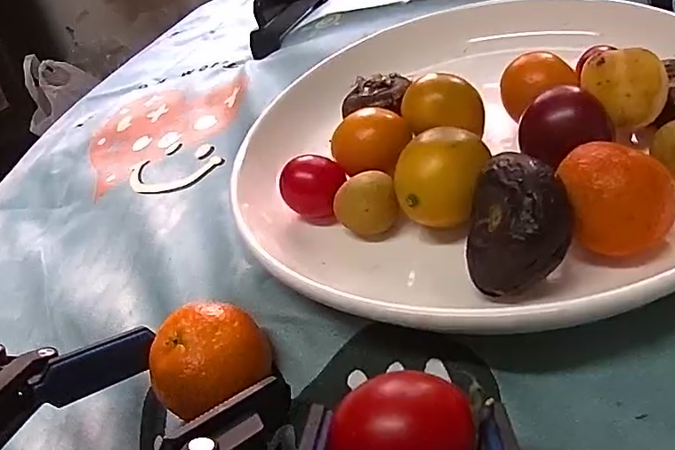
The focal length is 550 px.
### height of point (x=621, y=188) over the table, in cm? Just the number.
4

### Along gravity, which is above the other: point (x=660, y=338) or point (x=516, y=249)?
point (x=516, y=249)

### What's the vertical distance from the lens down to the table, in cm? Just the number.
15

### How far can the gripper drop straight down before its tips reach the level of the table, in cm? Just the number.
4

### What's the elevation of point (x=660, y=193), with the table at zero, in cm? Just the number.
3

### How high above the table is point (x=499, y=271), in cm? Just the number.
2

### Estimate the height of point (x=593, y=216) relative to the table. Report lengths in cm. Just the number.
3

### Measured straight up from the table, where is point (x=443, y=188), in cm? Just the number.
3

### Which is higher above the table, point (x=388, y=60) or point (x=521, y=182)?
point (x=521, y=182)

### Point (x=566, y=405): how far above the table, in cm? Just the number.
0

